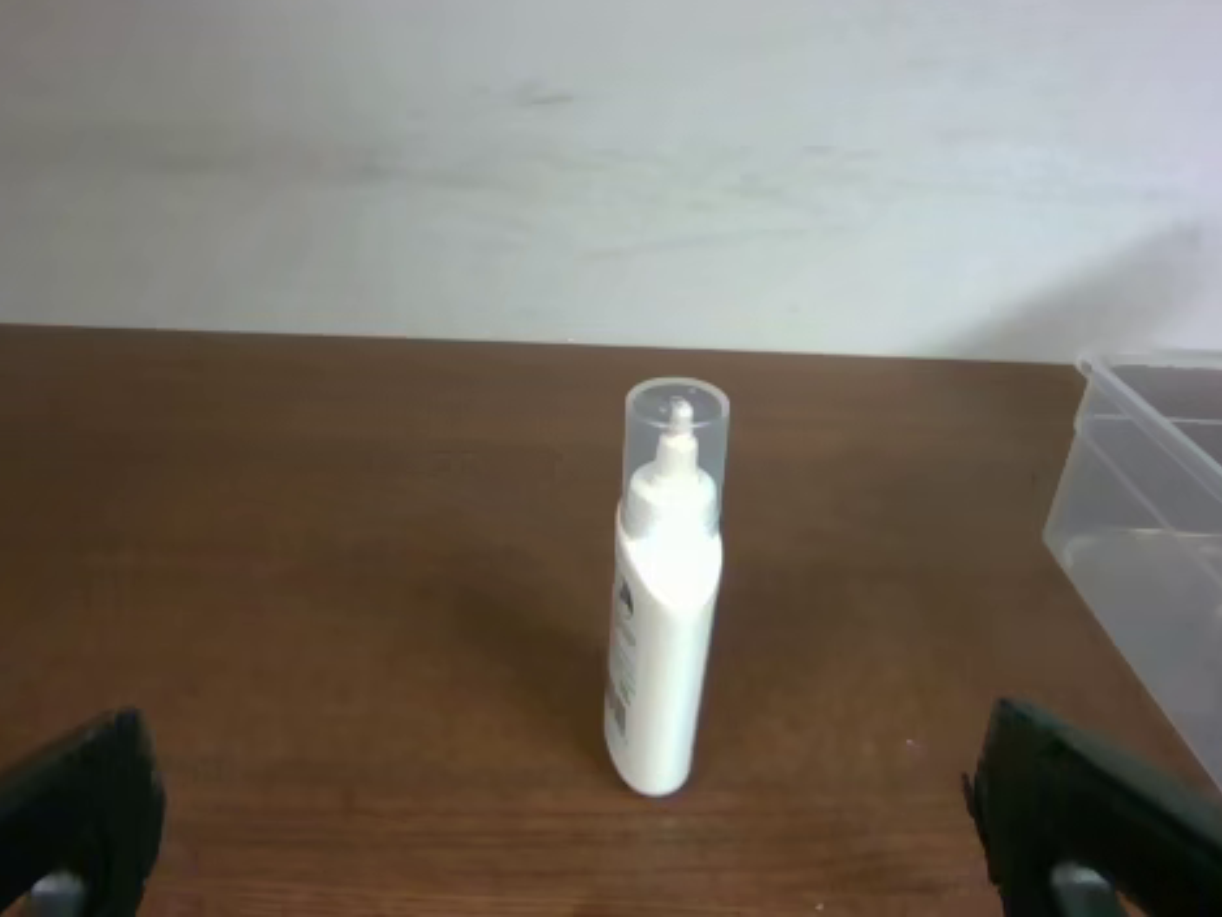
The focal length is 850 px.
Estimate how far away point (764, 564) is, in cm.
40.4
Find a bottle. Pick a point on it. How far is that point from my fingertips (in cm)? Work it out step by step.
Where the fingertips would meet: at (568, 750), depth: about 9.5 cm
Bottle: at (668, 543), depth: about 24.5 cm
Ahead = object depth - fingertip depth = 24.5 - 9.5 = 15.0 cm
Right of the fingertips: about 2.7 cm
Down from the fingertips: about -0.7 cm
Straight-line distance = sqrt(ahead^2 + right^2 + down^2) = sqrt(15.0^2 + 2.7^2 + (-0.7)^2) = 15.3 cm
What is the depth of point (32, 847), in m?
0.073
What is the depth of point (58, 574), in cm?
38.0
